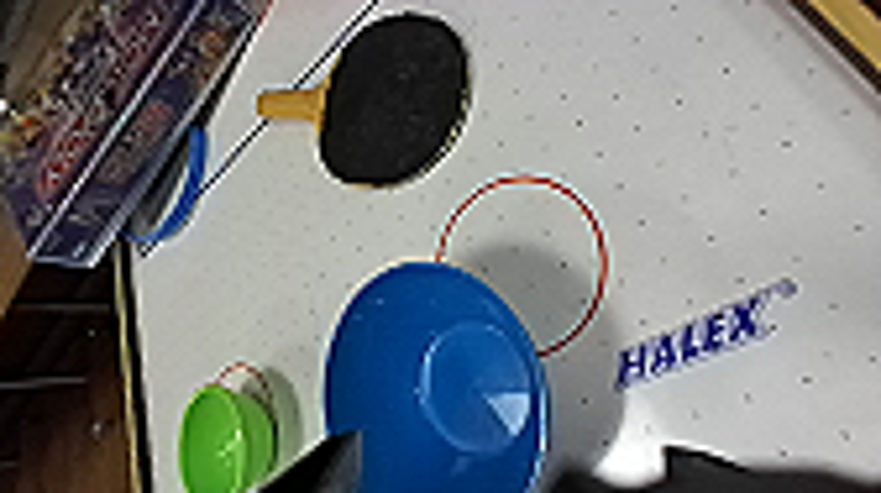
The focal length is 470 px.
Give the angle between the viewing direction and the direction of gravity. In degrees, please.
38
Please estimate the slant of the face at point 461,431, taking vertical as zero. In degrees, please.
87
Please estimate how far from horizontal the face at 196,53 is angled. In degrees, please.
85
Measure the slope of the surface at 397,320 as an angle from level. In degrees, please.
61
